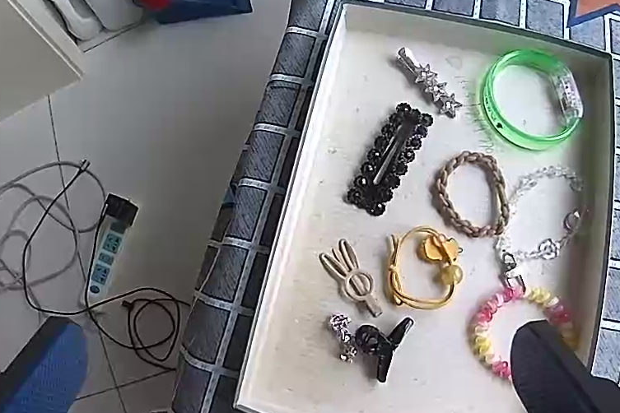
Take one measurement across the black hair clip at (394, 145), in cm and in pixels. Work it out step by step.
Actual size ≈ 8.3 cm
Endpoints: (360, 209), (416, 108)
Size in the image = √((416 − 360)² + (209 − 108)²) = 115 px
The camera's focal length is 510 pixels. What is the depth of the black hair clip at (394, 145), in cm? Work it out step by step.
Distance = focal length × actual size ÷ size in the image = 510 × 8.3 ÷ 115 = 36.8 cm
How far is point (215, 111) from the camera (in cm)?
102.0
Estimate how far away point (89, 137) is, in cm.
103.8
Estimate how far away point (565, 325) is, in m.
0.30
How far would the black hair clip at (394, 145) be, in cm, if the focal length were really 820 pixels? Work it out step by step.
Distance = focal length × actual size ÷ size in the image = 820 × 8.3 ÷ 115 = 59.2 cm
